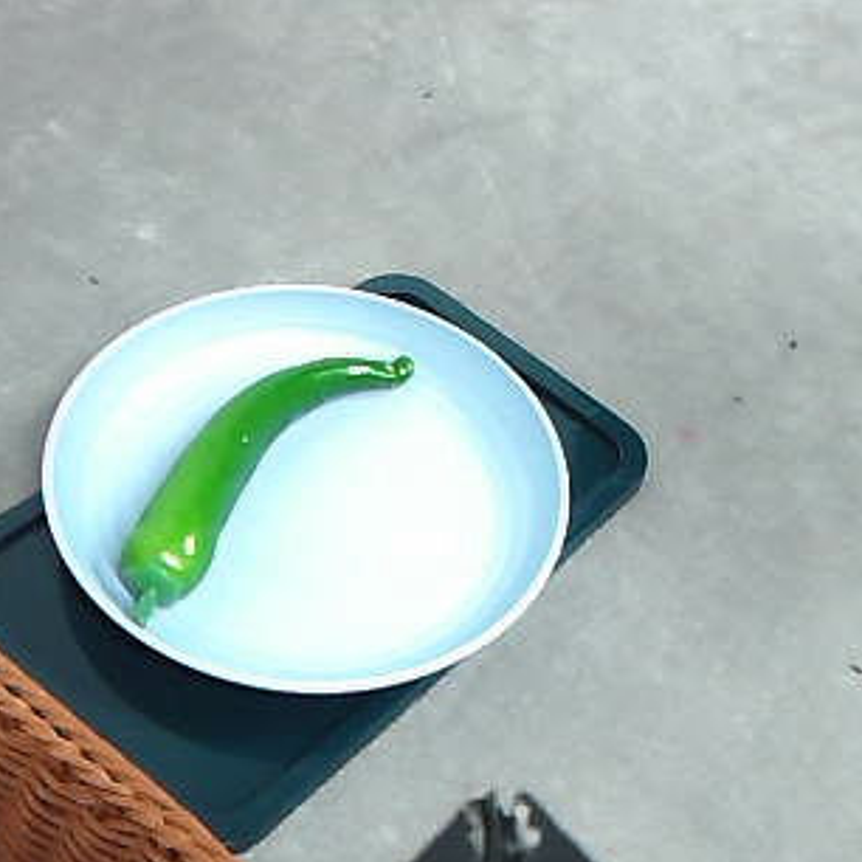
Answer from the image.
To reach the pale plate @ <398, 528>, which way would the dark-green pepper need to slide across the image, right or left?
right

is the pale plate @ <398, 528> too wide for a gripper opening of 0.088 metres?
Yes.

